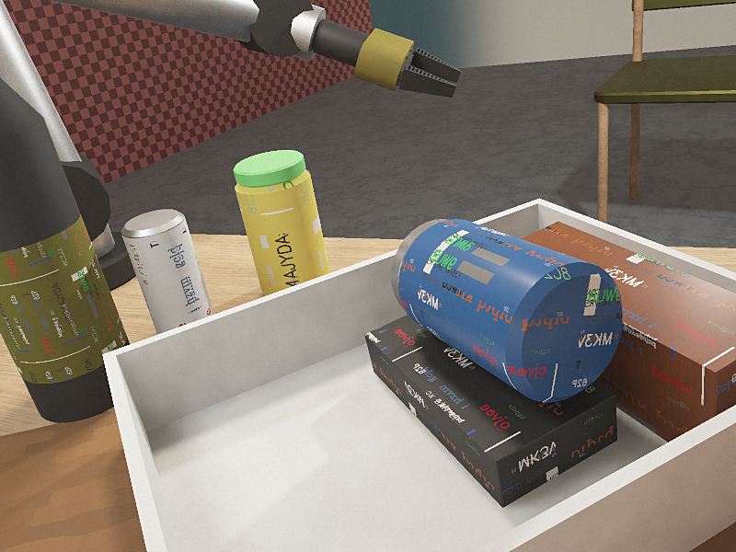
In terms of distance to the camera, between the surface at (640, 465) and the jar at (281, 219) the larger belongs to the jar at (281, 219).
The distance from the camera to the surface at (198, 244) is 0.852 m.
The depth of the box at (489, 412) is 0.407 m.
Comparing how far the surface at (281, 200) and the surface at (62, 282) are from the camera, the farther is the surface at (281, 200).
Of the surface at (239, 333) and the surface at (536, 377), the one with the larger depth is the surface at (239, 333).
